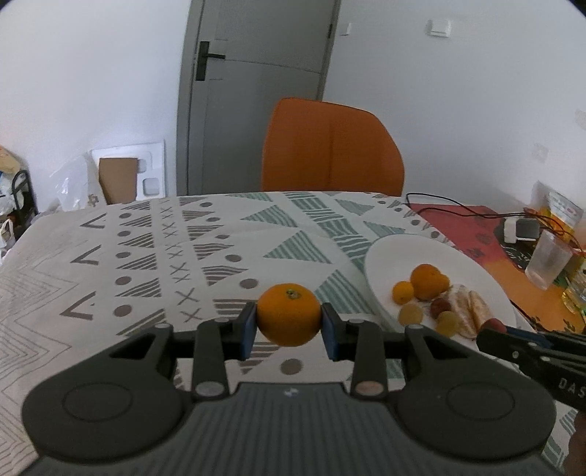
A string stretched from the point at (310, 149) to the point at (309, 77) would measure 1092 mm.
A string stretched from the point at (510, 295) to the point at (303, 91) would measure 1590 mm.
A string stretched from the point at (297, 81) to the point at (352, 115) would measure 932 mm.
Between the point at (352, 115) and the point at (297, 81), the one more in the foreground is the point at (352, 115).
